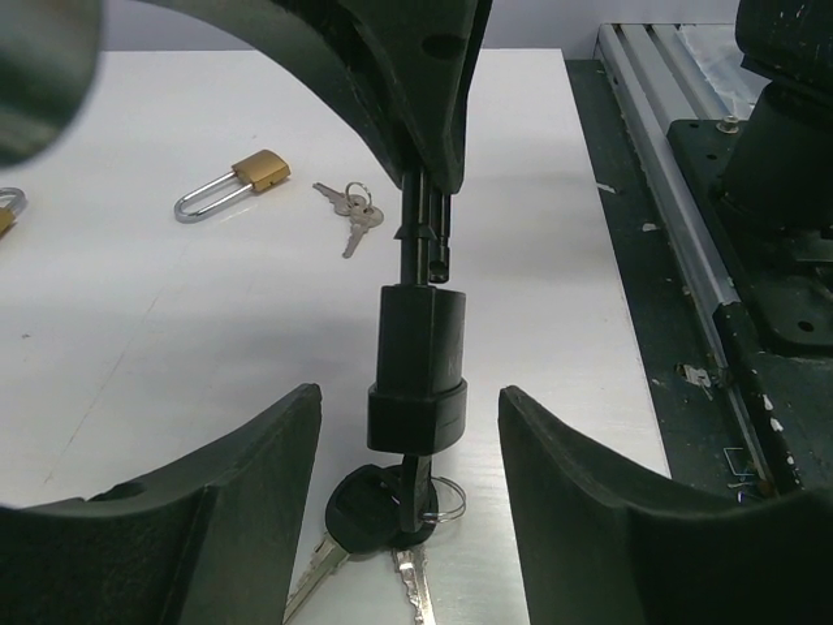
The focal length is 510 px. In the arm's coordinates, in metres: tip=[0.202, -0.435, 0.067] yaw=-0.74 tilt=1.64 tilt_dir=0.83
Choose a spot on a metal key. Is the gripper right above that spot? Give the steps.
Metal key: at (409, 560)
Where the gripper would land: (406, 382)
Gap right in the picture ≈ -0.001 m
Gap up in the picture ≈ -0.031 m
Picture right, in the arm's axes = (cos(yaw), sin(yaw)) = (cos(-0.74), sin(-0.74)) = (0.738, -0.674)
Picture up, in the arm's axes = (-sin(yaw), cos(yaw)) = (0.674, 0.738)
Move = gap right × picture right + gap up × picture up = -0.001 × (0.738, -0.674) + (-0.031) × (0.674, 0.738) = (-0.022, -0.022) m
Goal = tip + move = (0.202, -0.435) + (-0.022, -0.022) = (0.180, -0.457) m
Distance to move = √((-0.022)² + (-0.022)²) = 0.031 m
Lined up (within 0.02 m)? 0.031 ≥ 0.02, so no
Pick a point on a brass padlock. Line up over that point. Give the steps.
Brass padlock: at (264, 168)
Where the gripper would land: (406, 382)
Gap right in the picture ≈ -0.094 m
Gap up in the picture ≈ 0.200 m
Picture right, in the arm's axes = (cos(yaw), sin(yaw)) = (cos(-0.74), sin(-0.74)) = (0.738, -0.674)
Picture up, in the arm's axes = (-sin(yaw), cos(yaw)) = (0.674, 0.738)
Move = gap right × picture right + gap up × picture up = -0.094 × (0.738, -0.674) + 0.200 × (0.674, 0.738) = (0.065, 0.211) m
Goal = tip + move = (0.202, -0.435) + (0.065, 0.211) = (0.267, -0.224) m
Distance to move = √(0.065² + 0.211²) = 0.221 m
Lined up before moving (within 0.02 m)? 0.221 ≥ 0.02, so no
